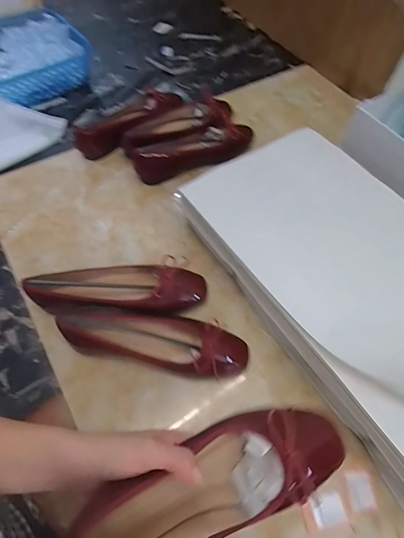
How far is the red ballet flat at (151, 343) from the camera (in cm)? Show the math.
Edge pixels: (55, 318), (248, 360)
Real span ≈ 25.9 cm
Apparent span = √((248 - 55)² + (360 - 318)²) = 198 px
Focal length ≈ 310 px
Distance = focal length × real span / apparent span = 310 × 25.9 / 198 = 40.6 cm
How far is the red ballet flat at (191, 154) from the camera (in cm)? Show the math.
Edge pixels: (134, 169), (253, 133)
Real span ≈ 23.0 cm
Apparent span = √((253 - 134)² + (169 - 133)²) = 124 px
Distance = focal length × real span / apparent span = 310 × 23.0 / 124 = 57.5 cm
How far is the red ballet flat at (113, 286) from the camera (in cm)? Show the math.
Edge pixels: (23, 289), (207, 289)
Real span ≈ 25.9 cm
Apparent span = 207 - 23 = 184 px
Distance = focal length × real span / apparent span = 310 × 25.9 / 184 = 43.6 cm
